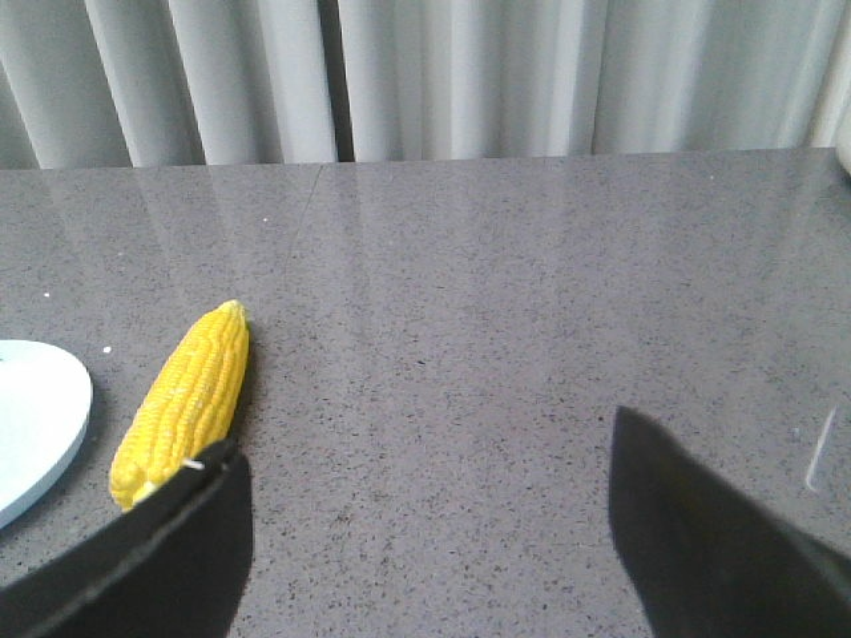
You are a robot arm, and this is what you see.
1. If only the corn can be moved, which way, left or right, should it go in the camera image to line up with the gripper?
right
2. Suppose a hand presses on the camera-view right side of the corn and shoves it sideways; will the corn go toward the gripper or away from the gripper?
away from the gripper
